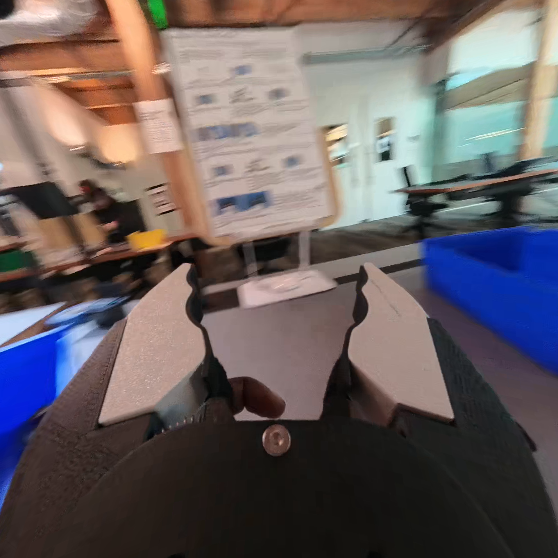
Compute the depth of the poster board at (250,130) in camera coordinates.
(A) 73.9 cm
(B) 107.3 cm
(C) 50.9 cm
(C) 50.9 cm
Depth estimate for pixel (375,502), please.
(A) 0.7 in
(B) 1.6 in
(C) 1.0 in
(B) 1.6 in
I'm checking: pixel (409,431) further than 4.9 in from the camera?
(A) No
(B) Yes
(A) No
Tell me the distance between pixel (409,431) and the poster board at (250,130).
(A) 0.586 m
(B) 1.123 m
(A) 0.586 m
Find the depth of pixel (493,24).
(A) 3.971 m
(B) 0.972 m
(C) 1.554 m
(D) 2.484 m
(A) 3.971 m
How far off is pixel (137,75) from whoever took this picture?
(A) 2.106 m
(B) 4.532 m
(A) 2.106 m
